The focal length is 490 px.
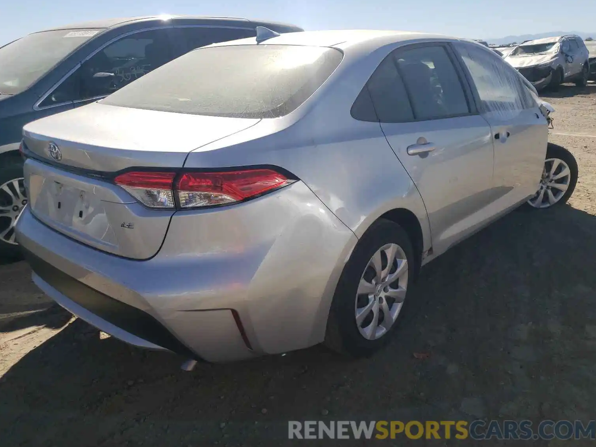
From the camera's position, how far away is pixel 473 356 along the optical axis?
2.68 m

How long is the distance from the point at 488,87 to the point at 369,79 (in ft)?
4.57

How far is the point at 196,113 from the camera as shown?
226 cm

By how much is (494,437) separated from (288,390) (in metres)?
0.97

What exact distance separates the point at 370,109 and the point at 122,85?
2.78 metres

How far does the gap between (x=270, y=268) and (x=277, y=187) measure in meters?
0.32

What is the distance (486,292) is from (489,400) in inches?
43.6

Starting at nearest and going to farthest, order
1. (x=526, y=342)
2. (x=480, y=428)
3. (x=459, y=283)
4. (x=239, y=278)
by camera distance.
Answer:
(x=239, y=278) < (x=480, y=428) < (x=526, y=342) < (x=459, y=283)

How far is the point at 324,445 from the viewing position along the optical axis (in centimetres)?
215

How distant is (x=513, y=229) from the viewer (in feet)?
14.2

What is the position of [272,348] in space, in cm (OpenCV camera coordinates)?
(-11, 54, 213)

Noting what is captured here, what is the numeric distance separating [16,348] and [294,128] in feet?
6.79

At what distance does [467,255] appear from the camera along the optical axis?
152 inches

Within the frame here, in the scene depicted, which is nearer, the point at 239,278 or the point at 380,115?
the point at 239,278

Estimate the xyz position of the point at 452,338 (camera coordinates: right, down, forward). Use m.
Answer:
(0.90, 0.67, 2.85)

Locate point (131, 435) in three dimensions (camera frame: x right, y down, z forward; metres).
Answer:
(-0.74, 0.95, 2.18)

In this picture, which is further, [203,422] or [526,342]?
[526,342]

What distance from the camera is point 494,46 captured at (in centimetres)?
2795

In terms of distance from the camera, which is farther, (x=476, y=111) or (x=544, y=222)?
(x=544, y=222)

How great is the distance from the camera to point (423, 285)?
11.3 feet

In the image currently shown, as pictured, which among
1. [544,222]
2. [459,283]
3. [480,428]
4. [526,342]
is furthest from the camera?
[544,222]

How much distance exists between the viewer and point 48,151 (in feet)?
7.27

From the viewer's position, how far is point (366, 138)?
93.1 inches
